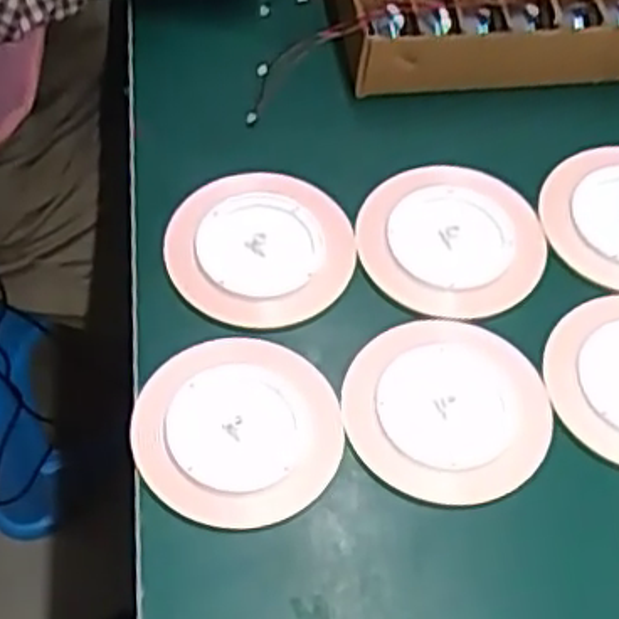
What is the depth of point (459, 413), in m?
0.46
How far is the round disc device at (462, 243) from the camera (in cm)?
51.1
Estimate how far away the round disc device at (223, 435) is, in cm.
45.9
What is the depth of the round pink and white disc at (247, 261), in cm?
51.2
